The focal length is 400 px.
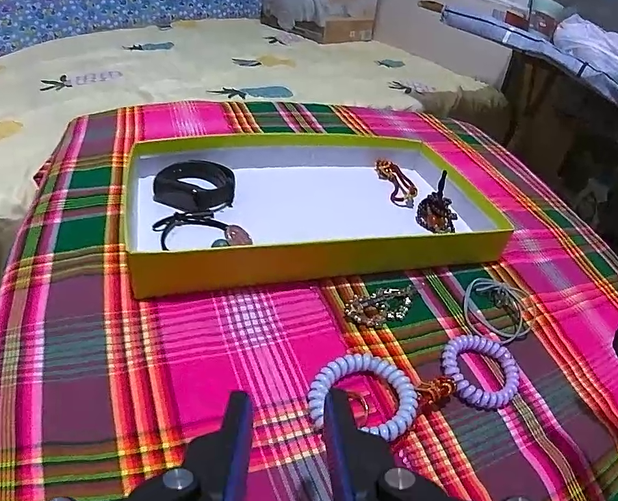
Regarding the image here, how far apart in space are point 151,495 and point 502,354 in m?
0.221

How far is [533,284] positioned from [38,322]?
35.6cm

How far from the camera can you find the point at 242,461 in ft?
0.277

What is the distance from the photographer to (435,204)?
32.3cm

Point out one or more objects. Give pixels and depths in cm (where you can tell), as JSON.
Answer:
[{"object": "gold bead chain", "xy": [377, 305]}, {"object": "plaid cloth", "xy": [162, 372], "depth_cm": 18.0}, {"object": "black band", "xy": [195, 185]}, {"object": "orange tassel charm", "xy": [435, 395], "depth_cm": 18.4}, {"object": "pale-blue coil bracelet", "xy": [360, 396]}]

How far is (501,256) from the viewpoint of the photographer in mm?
315

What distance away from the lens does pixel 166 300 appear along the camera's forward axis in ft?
0.708

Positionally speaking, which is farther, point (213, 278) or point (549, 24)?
point (549, 24)

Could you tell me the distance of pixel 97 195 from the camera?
28.5cm

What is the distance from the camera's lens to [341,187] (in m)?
0.347

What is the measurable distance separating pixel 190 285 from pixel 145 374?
58 mm

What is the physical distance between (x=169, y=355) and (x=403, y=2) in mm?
1668

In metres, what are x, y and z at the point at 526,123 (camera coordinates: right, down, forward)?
(0.619, -0.378, 0.985)

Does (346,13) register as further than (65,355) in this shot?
Yes

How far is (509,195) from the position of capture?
16.63 inches

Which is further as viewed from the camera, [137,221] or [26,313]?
[137,221]

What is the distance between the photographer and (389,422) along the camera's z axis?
16.8 cm

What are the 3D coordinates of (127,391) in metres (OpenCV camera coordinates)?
(-0.086, 0.066, 0.168)
